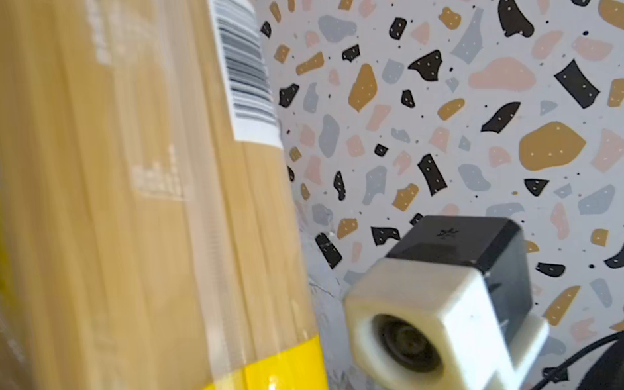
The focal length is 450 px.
[request] Find out if the spot at pixel <400, 125> is farther than 30 centimeters from the camera
[reply] Yes.
[request] camera to the spot at pixel <177, 147> distance pls
(in cm)
[reply] I'd estimate 7.2 centimeters.
[request] please estimate depth for the spot at pixel <493, 237>
(in cm)
[reply] I'd say 12.2 centimeters.
[request] Estimate depth: the spot at pixel <176, 135>. (in cm)
[reply] Approximately 7.3 centimeters.
[request] Quick one: depth of the spot at pixel <372, 126>, in cm?
[reply] Maybe 70.7 centimeters.
[request] Tell me the distance from the camera to the spot at pixel <549, 132>. (in cm)
[reply] It's roughly 60.9 centimeters from the lens.
